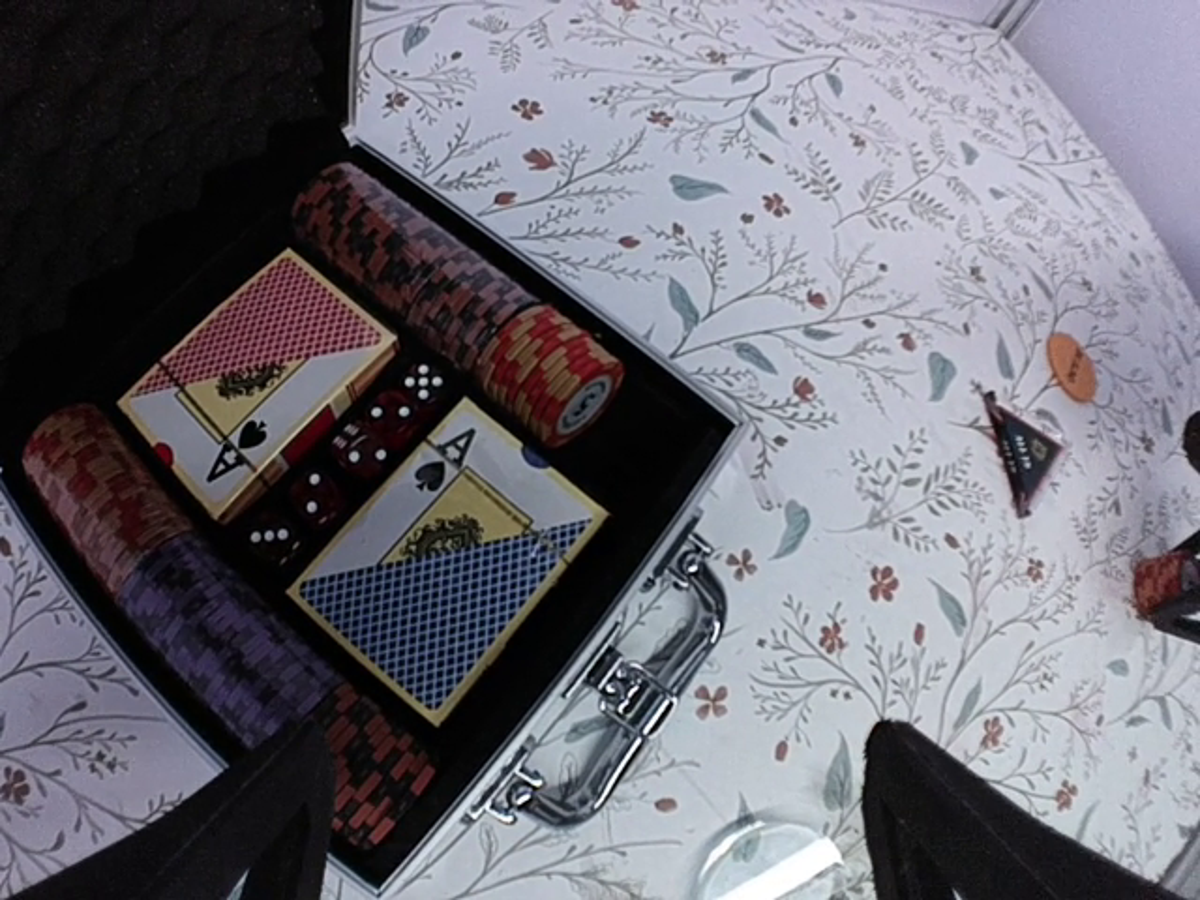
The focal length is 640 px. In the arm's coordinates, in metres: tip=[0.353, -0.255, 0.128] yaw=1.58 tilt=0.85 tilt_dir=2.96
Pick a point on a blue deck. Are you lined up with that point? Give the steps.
Blue deck: pixel (441, 572)
Where the gripper would land, going straight down: (534, 728)
Offset right in the picture ≈ -0.030 m
Offset up in the picture ≈ 0.047 m
Picture right, in the arm's axes = (cos(yaw), sin(yaw)) = (cos(1.58), sin(1.58)) = (-0.009, 1.000)
Picture up, in the arm's axes = (-sin(yaw), cos(yaw)) = (-1.000, -0.009)
Move = offset right * picture right + offset up * picture up = -0.030 * (-0.009, 1.000) + 0.047 * (-1.000, -0.009) = (-0.047, -0.030) m
Target = tip + move = (0.353, -0.255) + (-0.047, -0.030) = (0.306, -0.285) m
Distance to move = sqrt((-0.047)^2 + (-0.030)^2) = 0.056 m
Lined up (within 0.02 m)? 0.056 >= 0.02, so no
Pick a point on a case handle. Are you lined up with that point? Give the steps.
Case handle: pixel (647, 685)
Where the gripper would land, going straight down: (534, 728)
Offset right in the picture ≈ 0.039 m
Offset up in the picture ≈ 0.014 m
Picture right, in the arm's axes = (cos(yaw), sin(yaw)) = (cos(1.58), sin(1.58)) = (-0.009, 1.000)
Picture up, in the arm's axes = (-sin(yaw), cos(yaw)) = (-1.000, -0.009)
Move = offset right * picture right + offset up * picture up = 0.039 * (-0.009, 1.000) + 0.014 * (-1.000, -0.009) = (-0.014, 0.039) m
Target = tip + move = (0.353, -0.255) + (-0.014, 0.039) = (0.339, -0.216) m
Distance to move = sqrt((-0.014)^2 + 0.039^2) = 0.041 m
Lined up (within 0.02 m)? 0.041 >= 0.02, so no
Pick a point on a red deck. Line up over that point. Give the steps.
Red deck: pixel (254, 375)
Where the gripper would land, going straight down: (534, 728)
Offset right in the picture ≈ -0.102 m
Offset up in the picture ≈ 0.110 m
Picture right, in the arm's axes = (cos(yaw), sin(yaw)) = (cos(1.58), sin(1.58)) = (-0.009, 1.000)
Picture up, in the arm's axes = (-sin(yaw), cos(yaw)) = (-1.000, -0.009)
Move = offset right * picture right + offset up * picture up = -0.102 * (-0.009, 1.000) + 0.110 * (-1.000, -0.009) = (-0.109, -0.103) m
Target = tip + move = (0.353, -0.255) + (-0.109, -0.103) = (0.244, -0.358) m
Distance to move = sqrt((-0.109)^2 + (-0.103)^2) = 0.150 m
Lined up before the move (within 0.02 m)? 0.150 >= 0.02, so no
